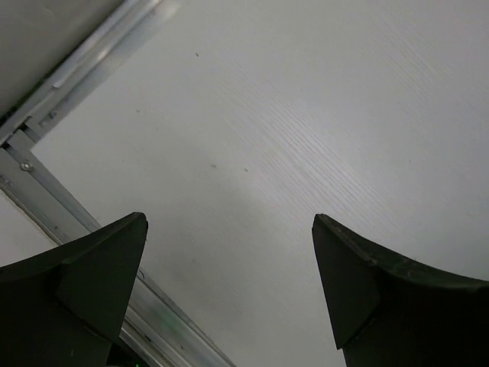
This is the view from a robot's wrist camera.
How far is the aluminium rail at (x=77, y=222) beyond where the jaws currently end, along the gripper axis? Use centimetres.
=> ~9.7 cm.
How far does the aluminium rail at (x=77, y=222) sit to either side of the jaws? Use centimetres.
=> Left 17.6 cm.
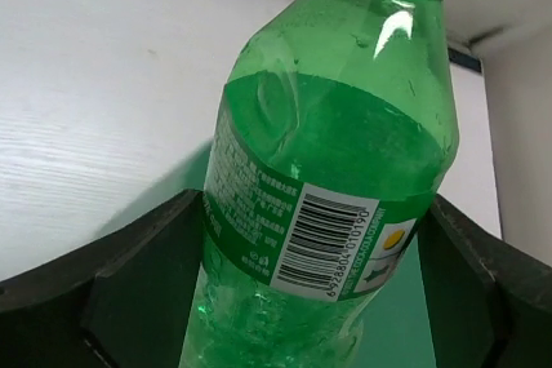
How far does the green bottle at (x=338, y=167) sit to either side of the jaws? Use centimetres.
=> Right 0.8 cm.
